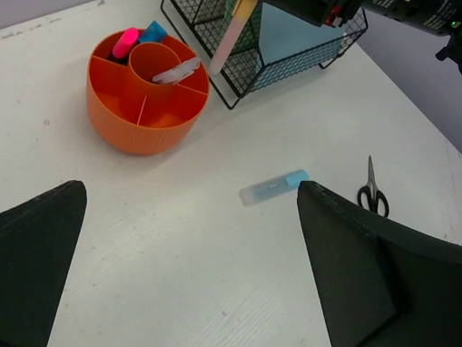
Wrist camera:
Name the horizontal side of the holder near (138, 107), as seen in the picture, where the gripper is.
A: right B: left
-> A: right
Please indicate whether the robot's gripper is to the left or right of the blue cap near (153, 33) in the image.
A: left B: right
-> B: right
On screen, must the blue cap near (153, 33) move down or up to reach the holder near (138, 107)?
A: up B: down
-> B: down
